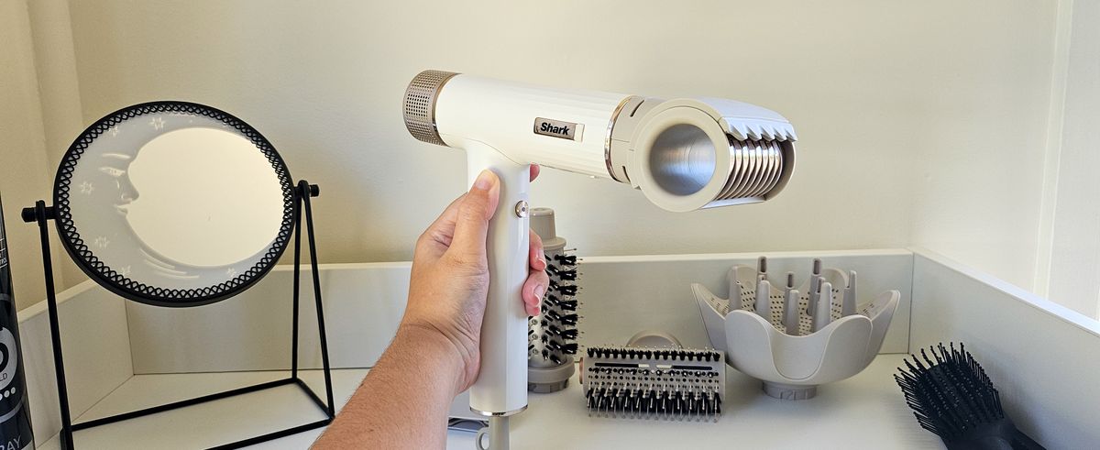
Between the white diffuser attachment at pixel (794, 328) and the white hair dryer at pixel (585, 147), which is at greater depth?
the white diffuser attachment
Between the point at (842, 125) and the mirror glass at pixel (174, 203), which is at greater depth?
the point at (842, 125)
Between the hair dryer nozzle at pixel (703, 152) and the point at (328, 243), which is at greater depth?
the point at (328, 243)
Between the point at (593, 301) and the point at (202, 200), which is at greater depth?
the point at (593, 301)
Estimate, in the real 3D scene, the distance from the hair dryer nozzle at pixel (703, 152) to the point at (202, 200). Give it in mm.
446 mm
